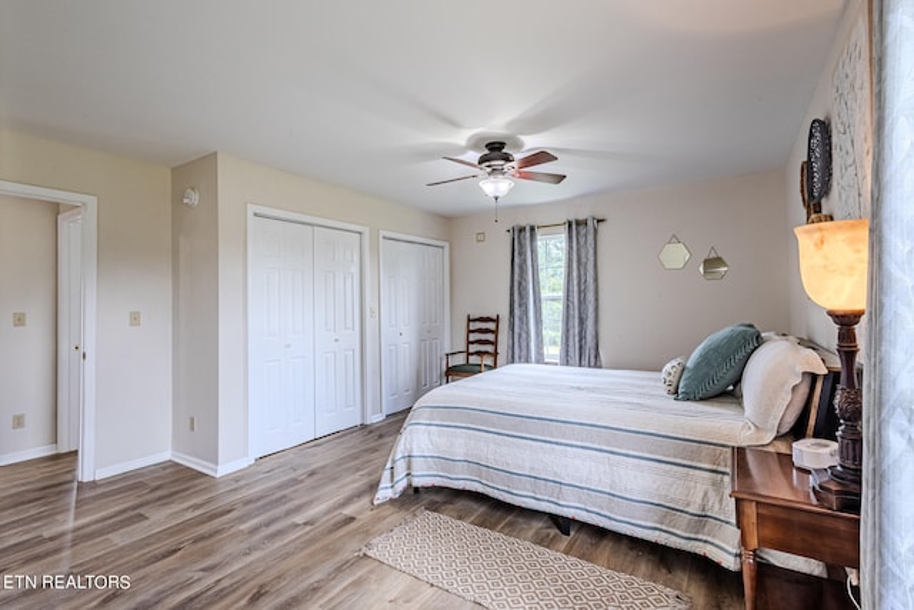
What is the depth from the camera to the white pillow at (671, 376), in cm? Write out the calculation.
Edges: (680, 356), (668, 395)
Actual size across the line of sight ≈ 24.3 cm
Apparent size = √((680 − 668)² + (395 − 356)²) = 41 px
Focal length ≈ 430 px
Depth = focal length × actual size ÷ apparent size = 430 × 24.3 ÷ 41 = 254.9 cm
